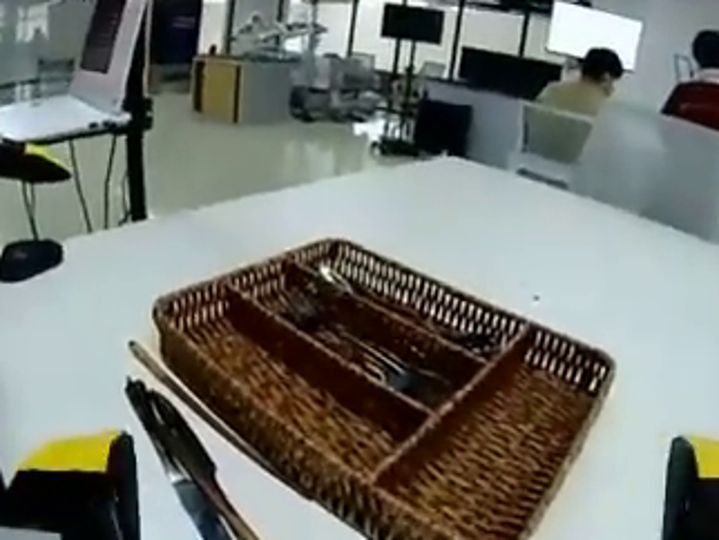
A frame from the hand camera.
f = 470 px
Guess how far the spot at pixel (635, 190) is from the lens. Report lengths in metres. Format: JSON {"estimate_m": 1.042}
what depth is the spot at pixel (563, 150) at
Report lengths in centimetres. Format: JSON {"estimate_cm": 200.9}
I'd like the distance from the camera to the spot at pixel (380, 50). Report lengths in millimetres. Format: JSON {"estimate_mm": 5420}
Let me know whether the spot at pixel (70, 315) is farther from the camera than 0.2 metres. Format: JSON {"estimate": true}
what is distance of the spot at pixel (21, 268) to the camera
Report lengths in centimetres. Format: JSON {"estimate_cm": 47.9}
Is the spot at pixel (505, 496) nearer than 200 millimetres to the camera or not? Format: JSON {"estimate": false}
